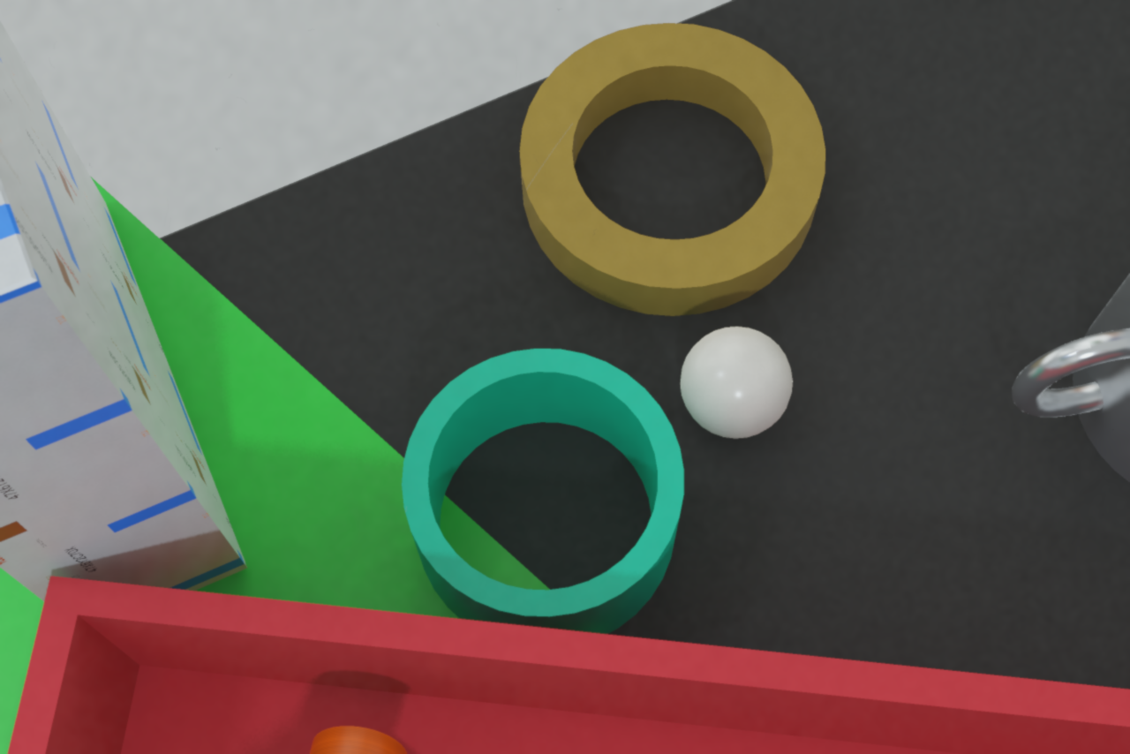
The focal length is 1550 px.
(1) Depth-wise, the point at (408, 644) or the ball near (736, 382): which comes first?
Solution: Going with the point at (408, 644).
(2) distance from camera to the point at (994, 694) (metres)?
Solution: About 0.456 meters.
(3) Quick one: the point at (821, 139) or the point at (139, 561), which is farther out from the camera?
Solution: The point at (821, 139), it's more distant.
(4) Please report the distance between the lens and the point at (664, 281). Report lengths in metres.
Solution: 0.566 meters, roughly.
